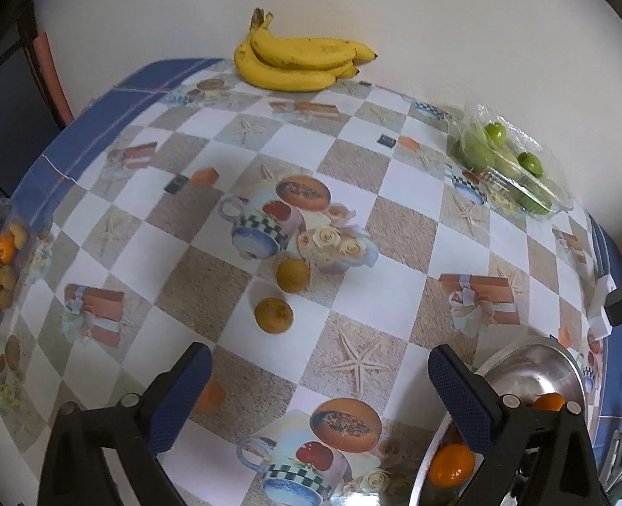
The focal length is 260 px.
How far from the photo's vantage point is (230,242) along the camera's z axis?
216 millimetres

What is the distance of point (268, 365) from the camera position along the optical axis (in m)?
0.172

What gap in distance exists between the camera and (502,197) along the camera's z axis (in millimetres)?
269

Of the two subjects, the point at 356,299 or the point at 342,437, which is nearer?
the point at 342,437

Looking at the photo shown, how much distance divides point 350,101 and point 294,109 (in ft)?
0.289

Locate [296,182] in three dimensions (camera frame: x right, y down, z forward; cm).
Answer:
(-1.4, -6.9, 24.9)

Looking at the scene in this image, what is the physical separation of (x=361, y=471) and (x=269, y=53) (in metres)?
0.488

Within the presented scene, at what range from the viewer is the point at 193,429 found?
0.469 feet

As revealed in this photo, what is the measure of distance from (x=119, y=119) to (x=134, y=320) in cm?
36.6

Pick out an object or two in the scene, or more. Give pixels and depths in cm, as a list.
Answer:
- round brown fruit [274,315]: 16.7 cm
- bench [403,228]: 23.1 cm

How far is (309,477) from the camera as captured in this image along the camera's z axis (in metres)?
0.132

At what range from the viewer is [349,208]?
0.237m

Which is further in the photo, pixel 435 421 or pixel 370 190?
pixel 370 190

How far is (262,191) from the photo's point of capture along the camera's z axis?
241 millimetres

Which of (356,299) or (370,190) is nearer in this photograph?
(356,299)

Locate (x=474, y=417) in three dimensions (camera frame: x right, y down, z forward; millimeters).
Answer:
(55, 54, 62)

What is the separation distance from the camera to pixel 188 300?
18.9 centimetres

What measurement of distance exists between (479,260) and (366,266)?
0.402 feet
